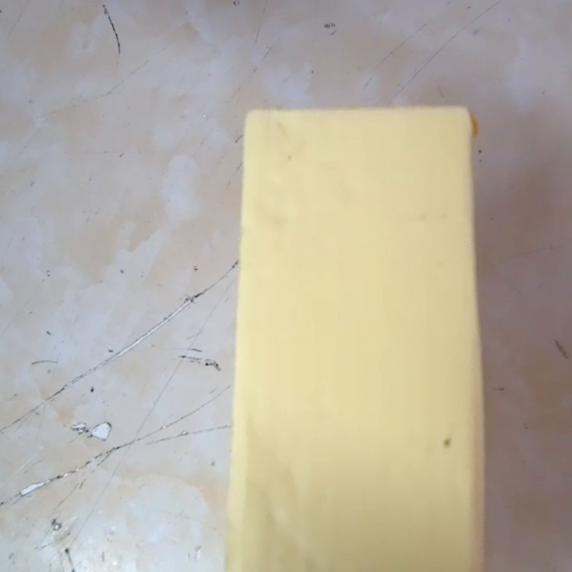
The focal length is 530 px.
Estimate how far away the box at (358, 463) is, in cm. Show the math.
Actual size ≈ 4.0 cm
Opposite edges: (231, 463), (483, 463)
Size in the image = 483 - 231 = 252 px
Distance from the camera = focal length × actual size / size in the image = 530 × 4.0 / 252 = 8.4 cm
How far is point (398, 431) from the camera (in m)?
0.083
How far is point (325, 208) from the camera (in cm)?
9.0
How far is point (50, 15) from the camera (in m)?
0.227
